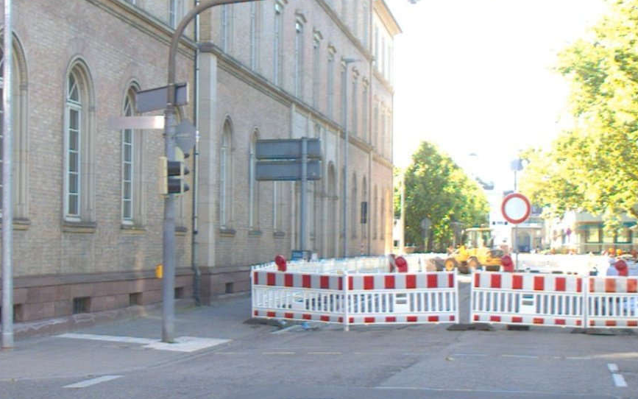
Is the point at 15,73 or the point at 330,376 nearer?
the point at 330,376

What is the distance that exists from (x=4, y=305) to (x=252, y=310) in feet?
32.5

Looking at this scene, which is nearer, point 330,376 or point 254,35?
point 330,376

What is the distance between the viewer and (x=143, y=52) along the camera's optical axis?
24567mm

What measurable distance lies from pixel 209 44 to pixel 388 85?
3982 centimetres

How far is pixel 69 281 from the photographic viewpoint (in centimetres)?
2031

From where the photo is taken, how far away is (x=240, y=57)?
31727mm

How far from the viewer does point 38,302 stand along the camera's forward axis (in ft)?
62.3

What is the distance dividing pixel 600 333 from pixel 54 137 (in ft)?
33.7

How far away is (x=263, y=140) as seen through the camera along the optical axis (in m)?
32.4

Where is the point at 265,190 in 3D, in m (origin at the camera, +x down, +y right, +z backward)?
(-0.25, -1.58, -34.71)

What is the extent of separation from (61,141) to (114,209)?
285cm

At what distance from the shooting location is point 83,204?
853 inches

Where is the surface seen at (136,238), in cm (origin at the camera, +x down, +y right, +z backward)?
(76, -372, -2404)

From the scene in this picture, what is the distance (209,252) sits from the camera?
28.4m

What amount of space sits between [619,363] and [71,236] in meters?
9.67

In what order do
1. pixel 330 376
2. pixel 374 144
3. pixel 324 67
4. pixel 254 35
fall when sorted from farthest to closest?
pixel 374 144
pixel 324 67
pixel 254 35
pixel 330 376

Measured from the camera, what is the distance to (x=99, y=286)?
21.7 m

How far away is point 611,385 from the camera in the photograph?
13.0 meters

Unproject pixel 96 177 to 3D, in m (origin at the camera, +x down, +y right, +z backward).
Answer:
(-0.40, -4.11, -21.86)

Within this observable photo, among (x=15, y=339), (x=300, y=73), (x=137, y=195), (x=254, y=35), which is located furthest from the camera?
(x=300, y=73)

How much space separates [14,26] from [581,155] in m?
61.5
